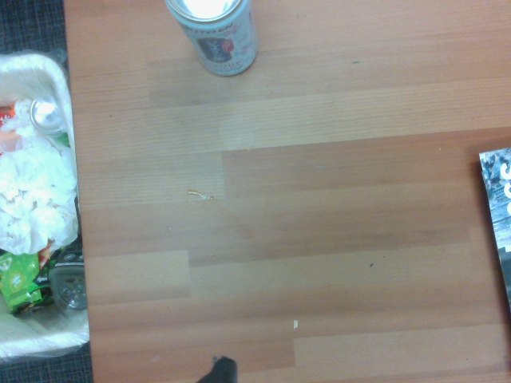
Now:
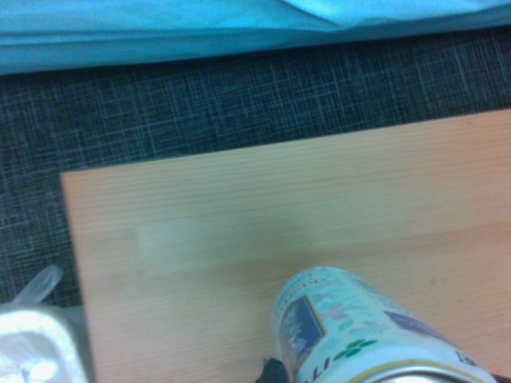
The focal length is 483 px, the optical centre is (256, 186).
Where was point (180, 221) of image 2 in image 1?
out of view
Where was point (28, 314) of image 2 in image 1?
[36, 55]
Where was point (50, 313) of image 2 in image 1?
[51, 58]
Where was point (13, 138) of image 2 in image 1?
out of view
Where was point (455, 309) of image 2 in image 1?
[311, 35]
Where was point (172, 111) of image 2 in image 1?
out of view
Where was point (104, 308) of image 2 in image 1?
[77, 19]
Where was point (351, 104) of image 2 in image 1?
out of view
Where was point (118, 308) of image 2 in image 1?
[86, 19]
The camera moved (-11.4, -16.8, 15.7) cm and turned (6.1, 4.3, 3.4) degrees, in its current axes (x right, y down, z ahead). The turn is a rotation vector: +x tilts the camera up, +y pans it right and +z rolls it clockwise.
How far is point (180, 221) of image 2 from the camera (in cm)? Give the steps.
Match in image 1: out of view, so can't triangulate
Depth ~ 29.7 cm
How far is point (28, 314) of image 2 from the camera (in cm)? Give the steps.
Match in image 1: (36, 55)
Lens distortion: small
With the camera's turn undone = (36, 55) rotated by (-6.1, -4.3, -3.4) degrees = (-10, 119)
Shift in y = 119 - 314 = -195 px
Pixels from centre = 119 - 186 = -67 px
Depth = (focal length * move down - pixels from centre * move ahead) / shift = (483 * (-16.8) - (-67) * 15.7) / (-195) = (-8114.4 - (-1051.9)) / (-195) = -7062.5 / (-195) = 36.2 cm
